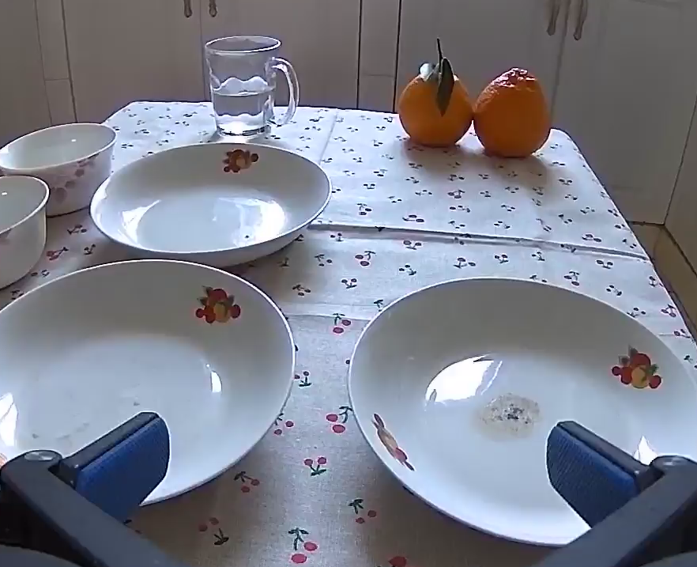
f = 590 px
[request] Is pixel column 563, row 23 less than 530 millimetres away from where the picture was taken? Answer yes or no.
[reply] No
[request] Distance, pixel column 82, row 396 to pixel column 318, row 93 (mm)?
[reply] Around 1166 millimetres
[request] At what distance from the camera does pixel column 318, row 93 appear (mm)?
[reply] Around 1333 millimetres
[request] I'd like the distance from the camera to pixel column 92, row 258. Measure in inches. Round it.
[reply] Around 16 inches
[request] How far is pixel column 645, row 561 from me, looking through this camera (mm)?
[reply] Around 63 millimetres
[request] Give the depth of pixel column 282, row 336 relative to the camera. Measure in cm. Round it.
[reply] Around 29 centimetres
